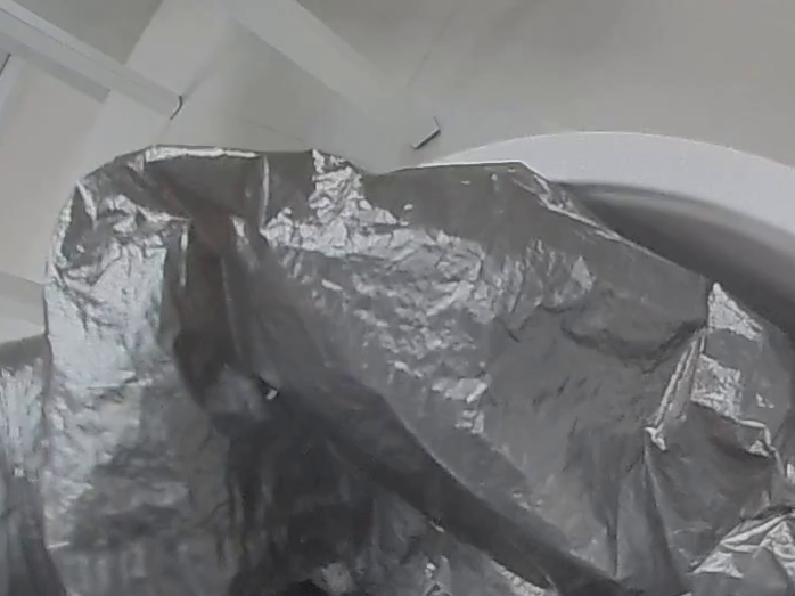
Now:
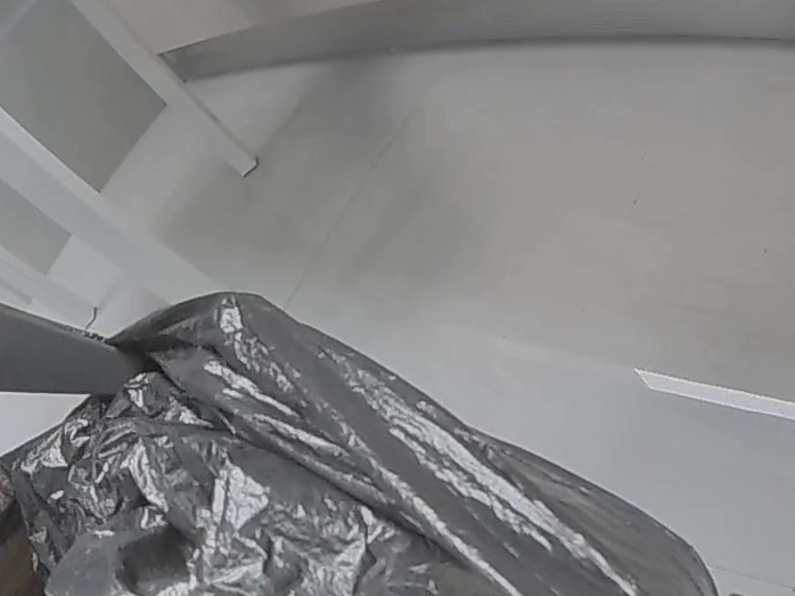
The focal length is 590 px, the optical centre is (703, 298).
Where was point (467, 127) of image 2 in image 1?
out of view
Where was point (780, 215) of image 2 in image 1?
out of view
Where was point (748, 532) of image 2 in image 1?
out of view
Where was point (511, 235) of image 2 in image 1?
[685, 8]
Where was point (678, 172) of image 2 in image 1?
out of view
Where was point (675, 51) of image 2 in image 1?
out of view
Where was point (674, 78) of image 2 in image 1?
out of view
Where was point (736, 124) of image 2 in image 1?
out of view
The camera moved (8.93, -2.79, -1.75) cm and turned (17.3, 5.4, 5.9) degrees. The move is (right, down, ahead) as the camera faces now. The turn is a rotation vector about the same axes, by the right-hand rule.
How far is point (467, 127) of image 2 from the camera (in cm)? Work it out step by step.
In image 1: out of view, so can't triangulate
Depth by eye ≈ 57.5 cm
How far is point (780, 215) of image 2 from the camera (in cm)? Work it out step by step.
In image 1: out of view, so can't triangulate
Depth by eye ≈ 43.6 cm
